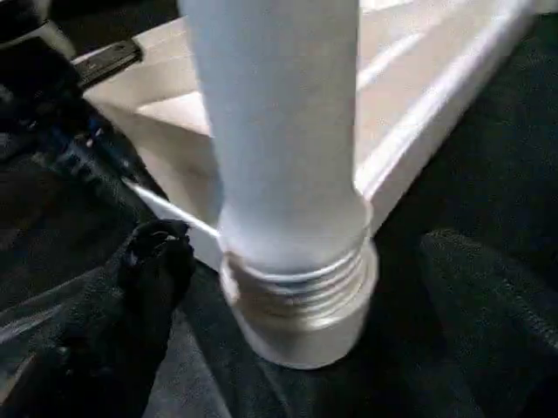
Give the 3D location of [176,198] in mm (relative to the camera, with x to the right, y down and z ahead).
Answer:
(-62, -8, 208)

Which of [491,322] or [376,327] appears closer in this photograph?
[491,322]

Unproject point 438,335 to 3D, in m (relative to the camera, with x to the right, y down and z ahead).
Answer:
(0.058, 0.045, 0.126)

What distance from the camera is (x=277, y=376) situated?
0.12 meters

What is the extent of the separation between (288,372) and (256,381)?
12 millimetres

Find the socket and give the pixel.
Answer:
(301, 322)

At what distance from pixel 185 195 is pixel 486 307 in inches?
6.77

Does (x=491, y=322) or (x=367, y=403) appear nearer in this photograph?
(x=491, y=322)

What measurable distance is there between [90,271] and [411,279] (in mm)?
155

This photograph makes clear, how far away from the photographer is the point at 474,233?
0.15m

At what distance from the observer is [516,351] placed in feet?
0.22

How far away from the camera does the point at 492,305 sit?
7.3 centimetres

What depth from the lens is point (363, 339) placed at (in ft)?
0.42

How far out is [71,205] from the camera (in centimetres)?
21.9

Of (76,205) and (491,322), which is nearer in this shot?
(491,322)

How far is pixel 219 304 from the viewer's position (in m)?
0.15

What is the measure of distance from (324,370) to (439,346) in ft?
0.14

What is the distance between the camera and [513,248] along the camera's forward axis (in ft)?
0.48
